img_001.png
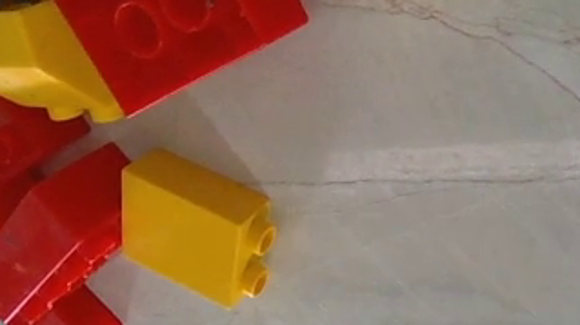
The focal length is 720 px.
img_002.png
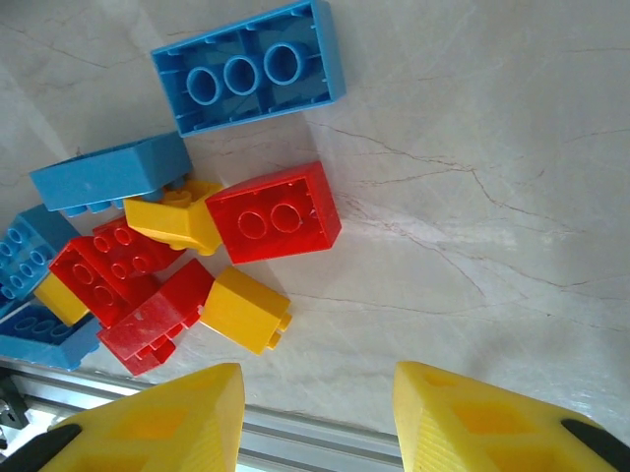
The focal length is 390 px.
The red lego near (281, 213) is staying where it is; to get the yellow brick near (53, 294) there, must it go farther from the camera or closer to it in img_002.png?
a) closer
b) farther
a
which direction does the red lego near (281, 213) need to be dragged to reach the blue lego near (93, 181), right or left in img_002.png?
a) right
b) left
b
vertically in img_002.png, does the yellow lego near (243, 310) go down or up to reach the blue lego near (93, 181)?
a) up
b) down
a
